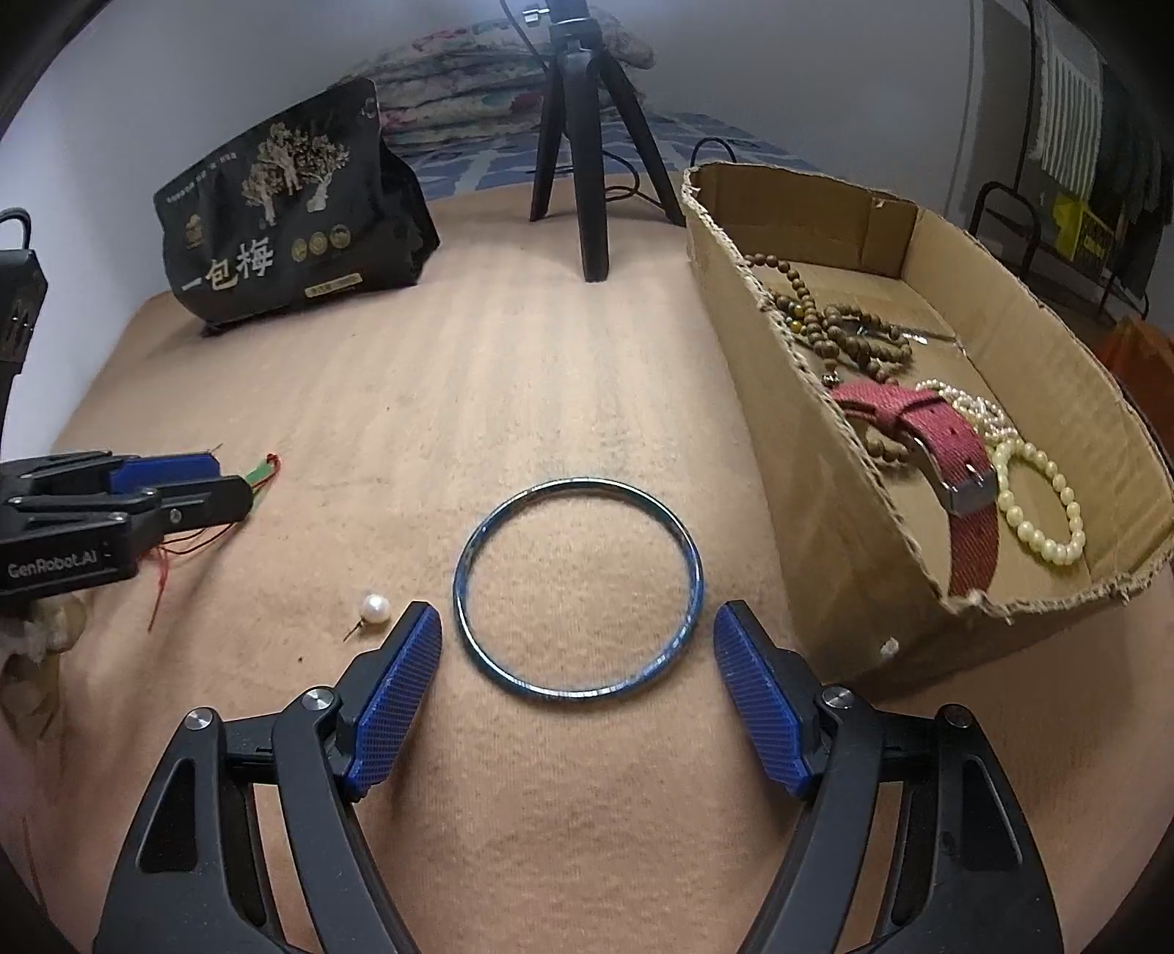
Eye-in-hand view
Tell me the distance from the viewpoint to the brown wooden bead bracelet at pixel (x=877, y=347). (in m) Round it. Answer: ~0.17 m
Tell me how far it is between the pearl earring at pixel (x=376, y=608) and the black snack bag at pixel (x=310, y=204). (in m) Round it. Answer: ~0.27 m
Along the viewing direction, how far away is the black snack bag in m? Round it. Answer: ~0.21 m
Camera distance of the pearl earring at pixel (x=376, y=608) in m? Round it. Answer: ~0.12 m
